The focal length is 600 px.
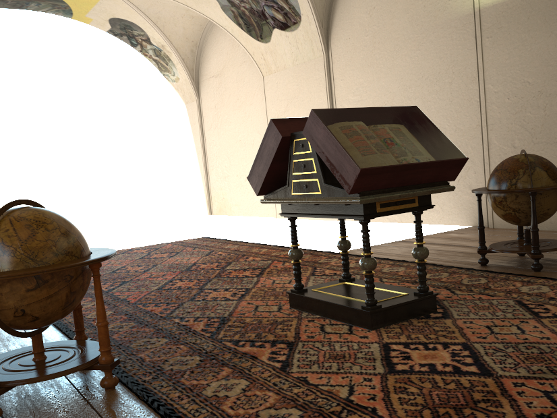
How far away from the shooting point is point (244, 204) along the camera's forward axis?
19.7 m

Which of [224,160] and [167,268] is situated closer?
[167,268]

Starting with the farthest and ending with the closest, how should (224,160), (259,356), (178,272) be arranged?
(224,160)
(178,272)
(259,356)

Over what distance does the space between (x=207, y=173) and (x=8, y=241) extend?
17.9 meters

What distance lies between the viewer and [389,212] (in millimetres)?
5184

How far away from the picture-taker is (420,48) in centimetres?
1234

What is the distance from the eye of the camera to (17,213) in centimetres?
425

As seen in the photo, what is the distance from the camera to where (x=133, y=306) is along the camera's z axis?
23.3 ft

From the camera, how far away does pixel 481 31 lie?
35.8 ft

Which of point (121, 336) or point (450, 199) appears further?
point (450, 199)

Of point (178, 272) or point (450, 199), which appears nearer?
point (178, 272)

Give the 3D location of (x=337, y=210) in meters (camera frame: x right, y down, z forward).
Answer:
(0.53, 0.02, 5.37)

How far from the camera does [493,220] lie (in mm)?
11132

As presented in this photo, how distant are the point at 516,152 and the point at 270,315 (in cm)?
660

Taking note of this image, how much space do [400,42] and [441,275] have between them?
282 inches

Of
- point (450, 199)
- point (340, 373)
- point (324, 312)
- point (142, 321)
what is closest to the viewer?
point (340, 373)

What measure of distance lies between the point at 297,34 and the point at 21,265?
12.6m

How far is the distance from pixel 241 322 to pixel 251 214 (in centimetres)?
1361

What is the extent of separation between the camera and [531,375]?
380cm

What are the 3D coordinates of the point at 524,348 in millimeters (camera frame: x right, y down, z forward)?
(1786, 1017, 4296)

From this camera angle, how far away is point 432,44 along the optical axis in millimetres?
12052

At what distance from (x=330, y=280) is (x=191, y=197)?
1624 cm

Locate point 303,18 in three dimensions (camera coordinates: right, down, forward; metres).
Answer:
(0.63, -4.71, 14.84)
